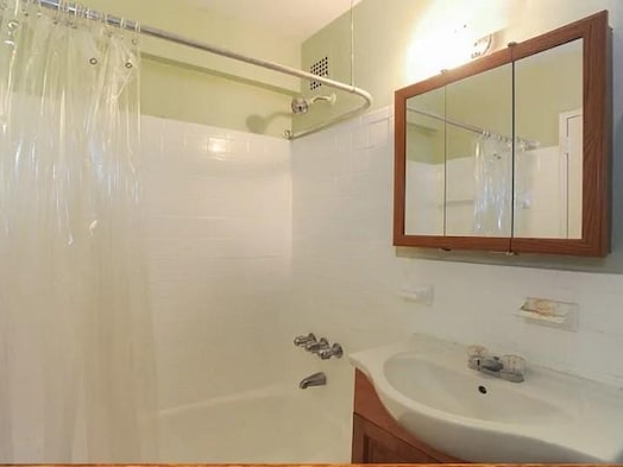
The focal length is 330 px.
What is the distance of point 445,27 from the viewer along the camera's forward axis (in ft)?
3.85

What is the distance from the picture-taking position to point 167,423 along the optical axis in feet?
4.73

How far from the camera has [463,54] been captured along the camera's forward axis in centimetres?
113

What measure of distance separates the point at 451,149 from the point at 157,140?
1.23m

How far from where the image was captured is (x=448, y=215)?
1148mm

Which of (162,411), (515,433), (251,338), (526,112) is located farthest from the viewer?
(251,338)

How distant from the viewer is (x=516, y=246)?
95 cm

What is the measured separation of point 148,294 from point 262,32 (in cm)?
146

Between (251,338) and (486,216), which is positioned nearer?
(486,216)

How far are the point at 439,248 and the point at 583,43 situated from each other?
64cm

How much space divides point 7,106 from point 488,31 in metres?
1.38

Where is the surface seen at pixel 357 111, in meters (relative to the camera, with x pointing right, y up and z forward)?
(0.20, 0.54, 1.46)

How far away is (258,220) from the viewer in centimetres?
174

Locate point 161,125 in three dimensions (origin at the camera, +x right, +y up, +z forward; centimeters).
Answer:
(-70, 50, 148)

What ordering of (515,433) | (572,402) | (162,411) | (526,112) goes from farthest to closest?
(162,411)
(526,112)
(572,402)
(515,433)

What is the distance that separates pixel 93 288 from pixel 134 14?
125 cm

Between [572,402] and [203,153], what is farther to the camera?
[203,153]

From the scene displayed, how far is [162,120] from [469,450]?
160cm

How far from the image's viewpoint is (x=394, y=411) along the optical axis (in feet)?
2.59

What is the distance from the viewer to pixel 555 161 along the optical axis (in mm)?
908

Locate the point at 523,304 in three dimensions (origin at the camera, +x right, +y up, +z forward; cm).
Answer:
(60, -20, 97)

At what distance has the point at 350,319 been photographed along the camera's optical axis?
150cm

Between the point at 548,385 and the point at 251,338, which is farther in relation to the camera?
the point at 251,338
